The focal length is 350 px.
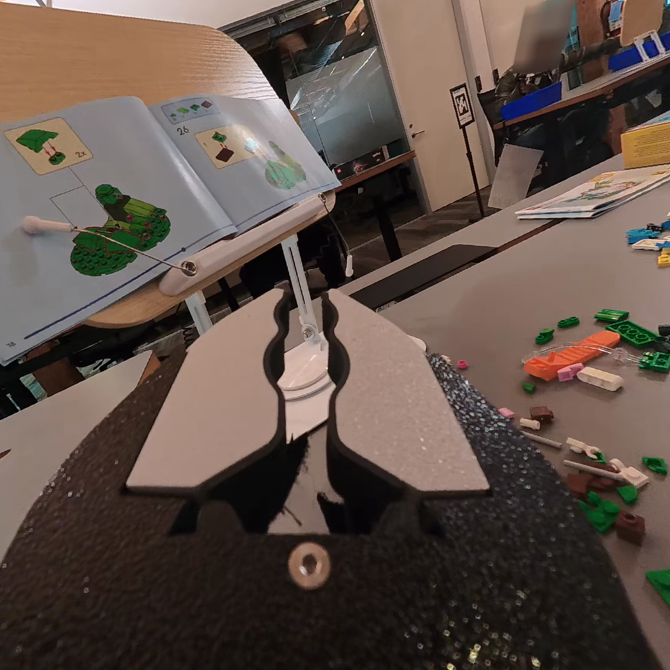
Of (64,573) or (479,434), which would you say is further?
(479,434)

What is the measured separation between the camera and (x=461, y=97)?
2.934m

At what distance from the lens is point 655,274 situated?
341mm

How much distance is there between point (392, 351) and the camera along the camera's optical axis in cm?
9.8

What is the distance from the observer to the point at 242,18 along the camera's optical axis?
3.056m

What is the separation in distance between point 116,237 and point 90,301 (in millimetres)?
48

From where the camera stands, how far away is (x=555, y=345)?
0.991 ft

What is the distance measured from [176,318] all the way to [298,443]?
380.8 centimetres

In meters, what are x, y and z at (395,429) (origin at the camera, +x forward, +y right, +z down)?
(0.076, 0.012, 0.019)

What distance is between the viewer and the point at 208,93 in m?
0.307

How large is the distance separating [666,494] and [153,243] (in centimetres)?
31.4

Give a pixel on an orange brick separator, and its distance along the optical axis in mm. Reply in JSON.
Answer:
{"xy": [568, 353], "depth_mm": 278}

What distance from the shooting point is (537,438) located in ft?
0.746

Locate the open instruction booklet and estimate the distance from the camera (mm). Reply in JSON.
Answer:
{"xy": [89, 193], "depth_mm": 214}

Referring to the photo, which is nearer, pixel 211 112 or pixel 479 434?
pixel 479 434

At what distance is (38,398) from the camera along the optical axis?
2602 millimetres

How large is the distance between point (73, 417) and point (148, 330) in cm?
221.9

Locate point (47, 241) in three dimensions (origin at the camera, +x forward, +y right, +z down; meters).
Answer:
(0.194, -0.171, -0.056)
